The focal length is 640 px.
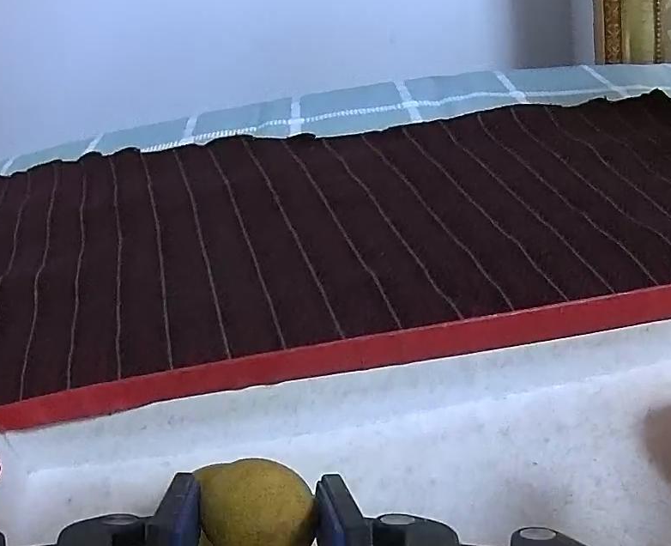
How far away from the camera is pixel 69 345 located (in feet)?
0.94

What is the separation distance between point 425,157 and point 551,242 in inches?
4.74

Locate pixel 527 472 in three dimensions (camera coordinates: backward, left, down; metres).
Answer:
(-0.195, -0.063, 0.063)

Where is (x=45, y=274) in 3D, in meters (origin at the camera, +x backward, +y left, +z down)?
(-0.347, 0.167, -0.002)

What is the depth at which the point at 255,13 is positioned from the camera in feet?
2.40

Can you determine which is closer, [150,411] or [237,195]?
[150,411]

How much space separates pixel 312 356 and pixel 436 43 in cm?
62.8

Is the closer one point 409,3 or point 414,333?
point 414,333

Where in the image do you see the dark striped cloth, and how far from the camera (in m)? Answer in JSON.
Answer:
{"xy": [91, 278], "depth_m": 0.336}

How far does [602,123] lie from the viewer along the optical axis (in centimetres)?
42.1

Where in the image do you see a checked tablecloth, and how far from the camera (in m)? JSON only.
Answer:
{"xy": [347, 109], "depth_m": 0.503}

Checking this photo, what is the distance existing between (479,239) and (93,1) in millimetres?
636

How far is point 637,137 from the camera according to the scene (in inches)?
15.59

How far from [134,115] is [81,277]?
53.0 centimetres

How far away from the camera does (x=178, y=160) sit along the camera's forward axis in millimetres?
450

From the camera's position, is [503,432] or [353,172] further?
[353,172]

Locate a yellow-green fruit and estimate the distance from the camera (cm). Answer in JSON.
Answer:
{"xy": [256, 512], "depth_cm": 13.0}

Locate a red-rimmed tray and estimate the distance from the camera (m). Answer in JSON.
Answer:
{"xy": [347, 354], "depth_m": 0.212}

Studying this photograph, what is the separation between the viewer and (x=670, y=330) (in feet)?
0.72

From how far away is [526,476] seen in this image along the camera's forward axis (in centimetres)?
19.5

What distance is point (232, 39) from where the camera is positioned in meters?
0.75
